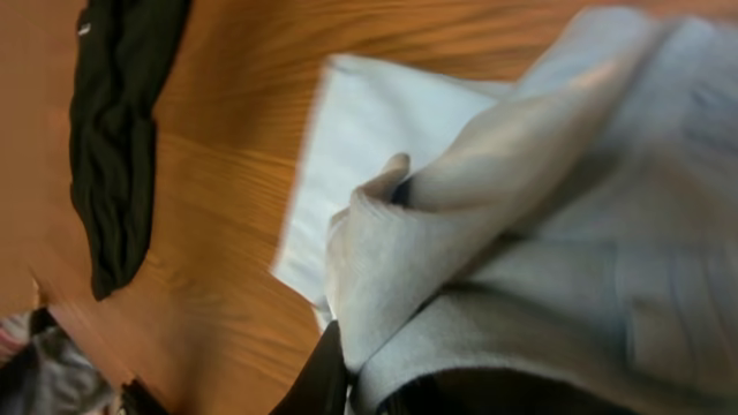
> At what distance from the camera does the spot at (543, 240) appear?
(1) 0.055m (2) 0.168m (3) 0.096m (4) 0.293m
(2) 0.168m
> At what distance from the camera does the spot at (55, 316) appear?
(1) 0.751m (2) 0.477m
(1) 0.751m
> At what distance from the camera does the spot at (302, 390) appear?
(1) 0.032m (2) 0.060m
(2) 0.060m
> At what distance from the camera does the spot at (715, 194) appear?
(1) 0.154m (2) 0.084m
(1) 0.154m
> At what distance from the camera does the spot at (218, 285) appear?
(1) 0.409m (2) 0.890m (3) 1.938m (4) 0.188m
(1) 0.409m
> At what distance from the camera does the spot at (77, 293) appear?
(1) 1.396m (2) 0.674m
(2) 0.674m
